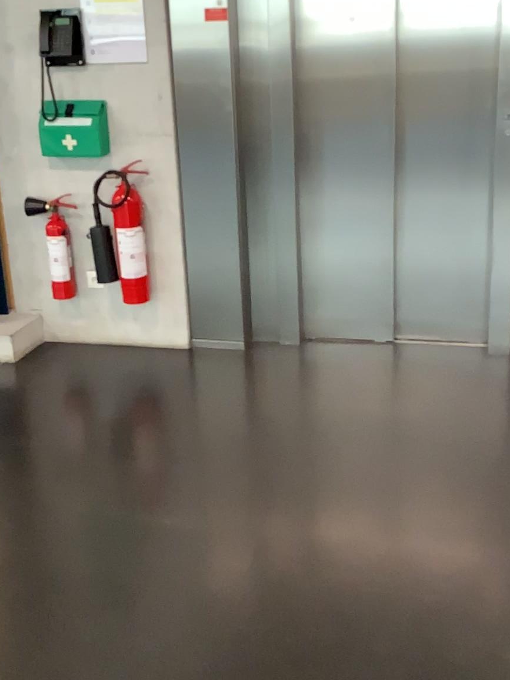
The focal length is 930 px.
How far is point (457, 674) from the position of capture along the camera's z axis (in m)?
2.34

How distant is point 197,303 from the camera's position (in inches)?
179

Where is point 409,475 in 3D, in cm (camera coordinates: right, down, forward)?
(54, 47, 329)

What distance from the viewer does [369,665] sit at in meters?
2.38

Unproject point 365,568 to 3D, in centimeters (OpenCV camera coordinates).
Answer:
(32, 67, 277)

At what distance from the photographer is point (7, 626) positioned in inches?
102

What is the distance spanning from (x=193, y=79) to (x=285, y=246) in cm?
90

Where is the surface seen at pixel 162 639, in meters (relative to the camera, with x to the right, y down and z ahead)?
(-0.25, 0.79, 2.51)

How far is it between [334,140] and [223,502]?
190 cm

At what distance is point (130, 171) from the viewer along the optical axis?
14.3ft

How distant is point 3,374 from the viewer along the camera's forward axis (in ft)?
14.4

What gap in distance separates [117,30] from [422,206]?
63.4 inches

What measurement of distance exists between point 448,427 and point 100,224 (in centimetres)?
195

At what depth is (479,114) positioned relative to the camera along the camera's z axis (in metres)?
4.14

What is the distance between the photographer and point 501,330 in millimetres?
4427

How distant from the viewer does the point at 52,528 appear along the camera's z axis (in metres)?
3.06

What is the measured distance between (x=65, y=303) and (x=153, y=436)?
127 cm
